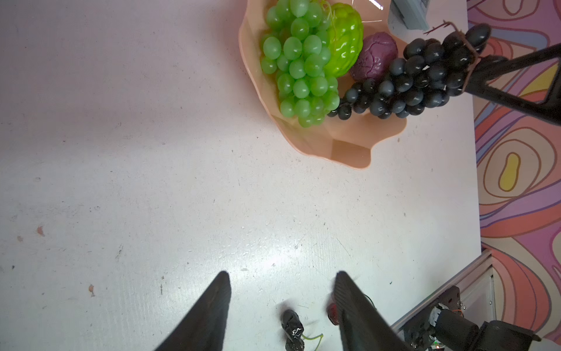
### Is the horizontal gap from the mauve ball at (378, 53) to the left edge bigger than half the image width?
yes

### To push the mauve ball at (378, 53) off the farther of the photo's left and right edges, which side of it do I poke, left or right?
right

